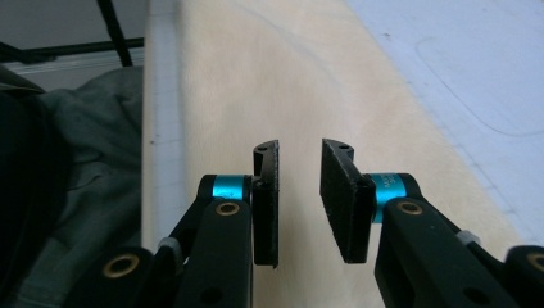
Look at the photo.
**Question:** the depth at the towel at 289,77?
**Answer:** 256 millimetres from the camera.

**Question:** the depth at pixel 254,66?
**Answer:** 265 millimetres from the camera.

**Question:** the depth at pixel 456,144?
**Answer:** 224 millimetres from the camera.

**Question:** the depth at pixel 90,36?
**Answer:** 1225 millimetres from the camera.

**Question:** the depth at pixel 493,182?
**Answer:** 204 millimetres from the camera.

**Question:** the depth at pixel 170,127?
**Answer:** 228 millimetres from the camera.

